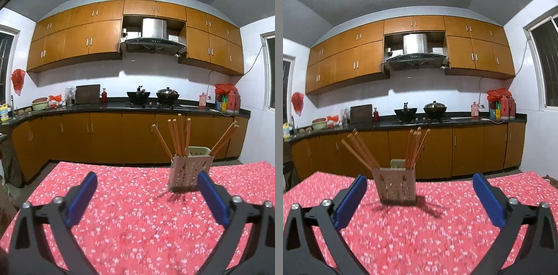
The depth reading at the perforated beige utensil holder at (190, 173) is 374 mm.
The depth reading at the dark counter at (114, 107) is 1500 mm.
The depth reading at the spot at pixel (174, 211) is 318 mm.
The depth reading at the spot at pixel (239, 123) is 1502 mm.
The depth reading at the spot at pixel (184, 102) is 1952 mm.
